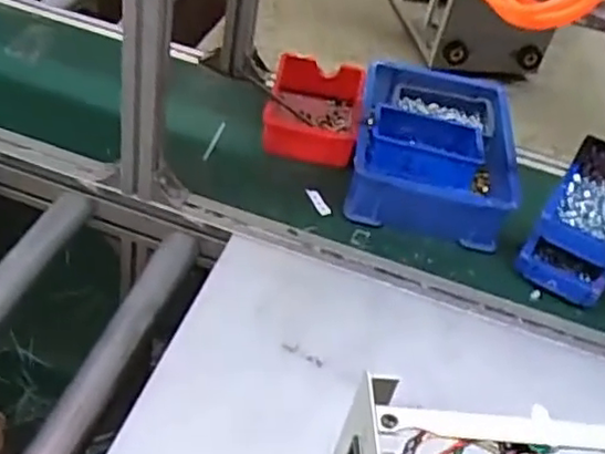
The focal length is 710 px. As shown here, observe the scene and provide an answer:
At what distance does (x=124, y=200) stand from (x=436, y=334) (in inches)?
16.82

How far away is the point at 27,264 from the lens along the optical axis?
2.550 ft

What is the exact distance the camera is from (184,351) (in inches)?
28.62

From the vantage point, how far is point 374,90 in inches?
41.39

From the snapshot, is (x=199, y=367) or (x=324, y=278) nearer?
(x=199, y=367)

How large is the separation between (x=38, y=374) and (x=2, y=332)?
127 millimetres

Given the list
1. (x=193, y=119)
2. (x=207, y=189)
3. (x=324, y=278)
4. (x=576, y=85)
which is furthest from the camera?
(x=576, y=85)

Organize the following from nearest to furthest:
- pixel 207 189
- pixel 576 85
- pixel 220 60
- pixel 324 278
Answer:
pixel 324 278 < pixel 207 189 < pixel 220 60 < pixel 576 85

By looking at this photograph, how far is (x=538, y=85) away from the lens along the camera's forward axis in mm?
1318

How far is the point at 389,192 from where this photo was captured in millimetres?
916

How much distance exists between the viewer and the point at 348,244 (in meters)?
0.89

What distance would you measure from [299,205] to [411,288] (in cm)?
18.5

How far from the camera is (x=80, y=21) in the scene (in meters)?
1.23

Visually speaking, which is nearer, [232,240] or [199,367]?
[199,367]

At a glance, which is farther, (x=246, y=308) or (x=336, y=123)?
(x=336, y=123)

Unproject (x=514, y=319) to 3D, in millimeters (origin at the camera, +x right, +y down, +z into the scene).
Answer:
(249, 108, 847)

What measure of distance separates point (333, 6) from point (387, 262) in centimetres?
67.4

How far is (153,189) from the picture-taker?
865mm

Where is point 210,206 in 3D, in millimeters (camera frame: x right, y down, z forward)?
(-117, -26, 901)

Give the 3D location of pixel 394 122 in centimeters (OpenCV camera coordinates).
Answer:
(12.6, -14.4, 98.5)

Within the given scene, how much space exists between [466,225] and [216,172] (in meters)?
0.33

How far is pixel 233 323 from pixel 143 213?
22.5cm

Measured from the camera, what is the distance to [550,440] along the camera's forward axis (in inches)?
13.87
